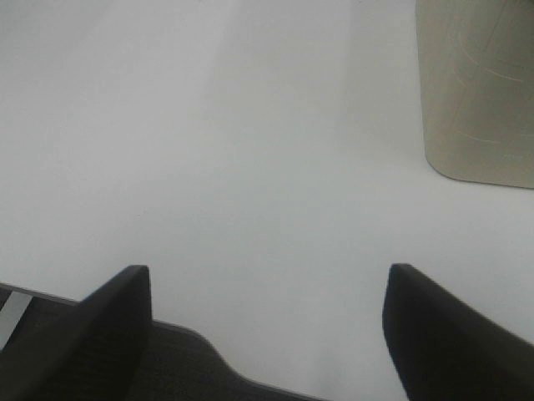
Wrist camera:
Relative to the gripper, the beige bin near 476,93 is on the right.
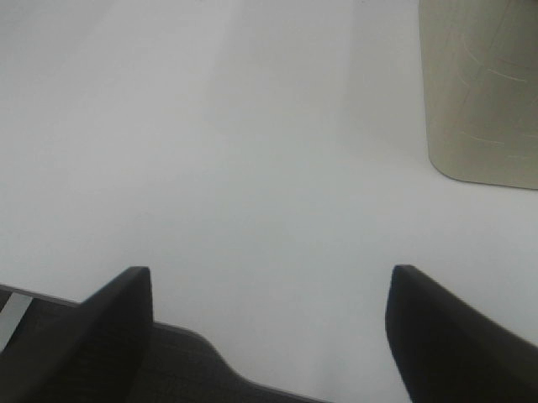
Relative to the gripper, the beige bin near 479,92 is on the right.
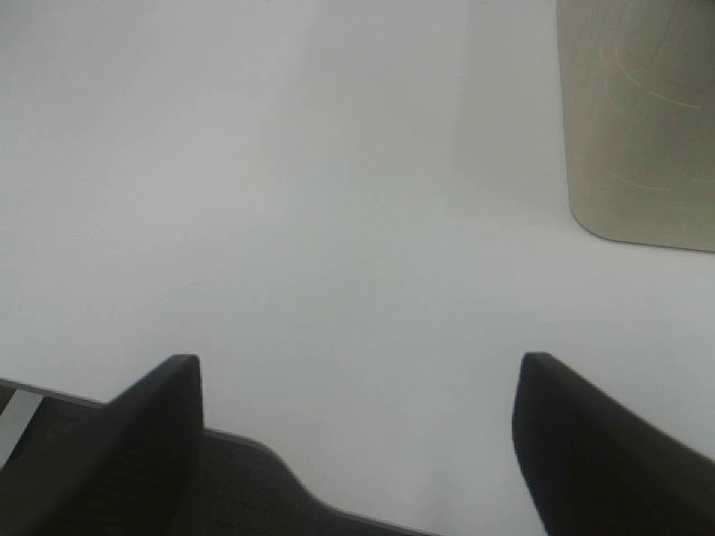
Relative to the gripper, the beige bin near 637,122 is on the right.
